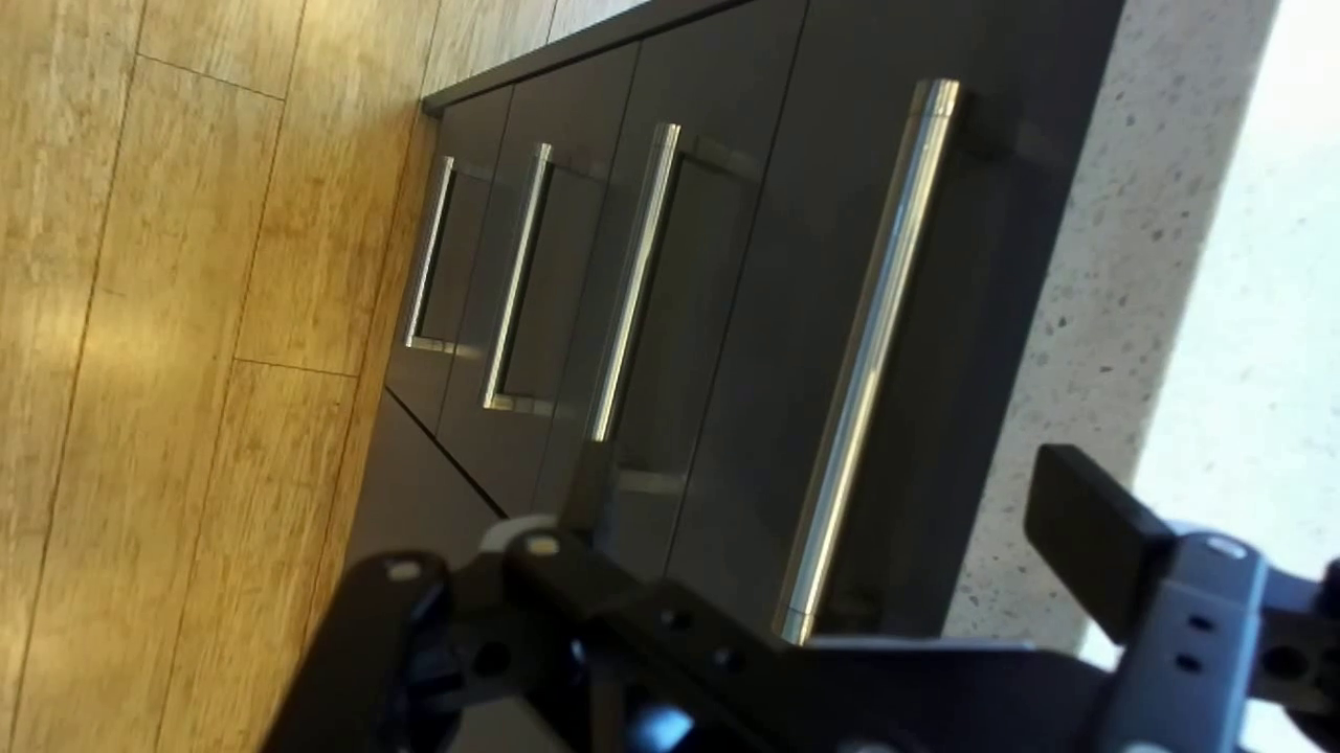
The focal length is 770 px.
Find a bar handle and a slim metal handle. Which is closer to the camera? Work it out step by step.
Bar handle: pixel (416, 341), depth ≈ 68.5 cm
Slim metal handle: pixel (495, 401), depth ≈ 49.7 cm
Compare the depths: 49.7 < 68.5
Closer: slim metal handle
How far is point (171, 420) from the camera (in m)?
0.854
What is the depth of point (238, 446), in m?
0.893
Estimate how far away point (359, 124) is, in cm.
89.7
